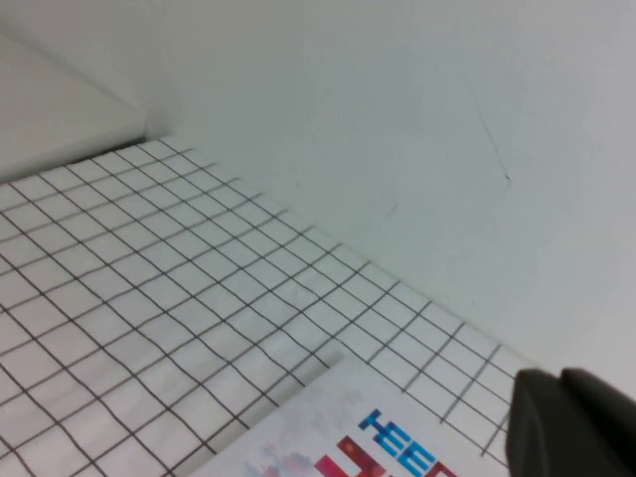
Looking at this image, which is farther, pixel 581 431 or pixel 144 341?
pixel 144 341

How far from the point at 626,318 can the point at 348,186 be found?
35.1 cm

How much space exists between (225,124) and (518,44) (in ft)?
1.431

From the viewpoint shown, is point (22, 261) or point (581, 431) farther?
point (22, 261)

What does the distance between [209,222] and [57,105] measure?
32.3 cm

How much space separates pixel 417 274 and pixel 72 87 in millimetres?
614

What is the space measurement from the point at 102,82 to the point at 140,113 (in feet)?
0.315

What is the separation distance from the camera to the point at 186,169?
0.862 m

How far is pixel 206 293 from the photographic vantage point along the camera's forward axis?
2.215 feet

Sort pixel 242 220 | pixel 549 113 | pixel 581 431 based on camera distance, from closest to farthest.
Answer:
pixel 581 431 < pixel 549 113 < pixel 242 220

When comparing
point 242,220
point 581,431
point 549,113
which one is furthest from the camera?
point 242,220

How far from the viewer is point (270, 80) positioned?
783 millimetres

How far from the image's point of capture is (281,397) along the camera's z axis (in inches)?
23.19

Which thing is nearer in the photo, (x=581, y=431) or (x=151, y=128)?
(x=581, y=431)

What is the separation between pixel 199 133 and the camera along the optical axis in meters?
0.909

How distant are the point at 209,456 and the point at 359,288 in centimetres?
30.1

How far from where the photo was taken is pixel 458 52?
0.612 meters

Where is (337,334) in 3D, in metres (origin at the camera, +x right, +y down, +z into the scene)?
(0.024, 0.093, 0.677)

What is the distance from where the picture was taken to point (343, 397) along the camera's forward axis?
1.951 ft

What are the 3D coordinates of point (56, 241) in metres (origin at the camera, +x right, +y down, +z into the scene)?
(-0.291, -0.011, 0.681)

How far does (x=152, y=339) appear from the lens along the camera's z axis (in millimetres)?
606

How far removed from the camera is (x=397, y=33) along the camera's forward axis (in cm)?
64.5

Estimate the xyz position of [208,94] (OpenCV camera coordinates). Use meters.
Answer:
(-0.154, -0.224, 0.863)
